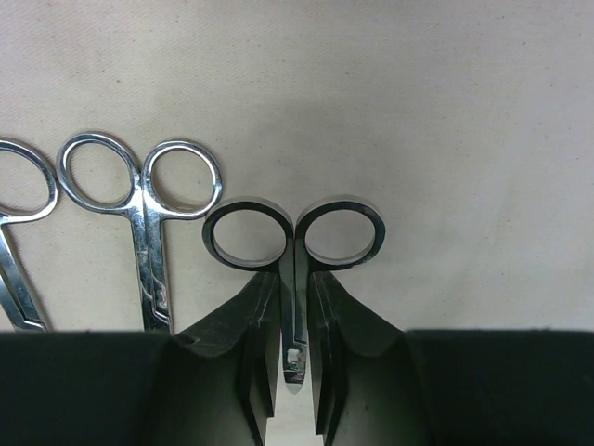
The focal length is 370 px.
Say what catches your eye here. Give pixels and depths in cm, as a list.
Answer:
- dark-looking instrument [336, 232]: 14.3 cm

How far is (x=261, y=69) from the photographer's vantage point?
0.11 meters

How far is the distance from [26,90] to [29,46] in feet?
0.04

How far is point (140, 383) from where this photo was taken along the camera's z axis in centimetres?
2.9

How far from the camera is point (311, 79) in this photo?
113mm

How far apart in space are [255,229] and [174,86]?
0.06m

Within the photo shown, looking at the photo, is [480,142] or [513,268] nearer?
[480,142]

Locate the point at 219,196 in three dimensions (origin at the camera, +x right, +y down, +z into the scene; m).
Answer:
(-0.026, -0.009, 0.128)

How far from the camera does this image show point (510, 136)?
0.431 feet

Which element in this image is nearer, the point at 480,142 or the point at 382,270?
the point at 480,142

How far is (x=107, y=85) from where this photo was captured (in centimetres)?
10.7

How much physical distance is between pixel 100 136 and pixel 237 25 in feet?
0.18

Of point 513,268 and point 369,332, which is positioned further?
point 513,268

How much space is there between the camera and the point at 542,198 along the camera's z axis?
14.7 centimetres

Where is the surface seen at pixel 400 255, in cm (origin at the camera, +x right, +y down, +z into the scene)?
(4.4, 1.4, 15.2)

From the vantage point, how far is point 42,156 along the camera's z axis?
11.5 centimetres

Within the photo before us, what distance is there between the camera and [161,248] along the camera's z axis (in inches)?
5.35
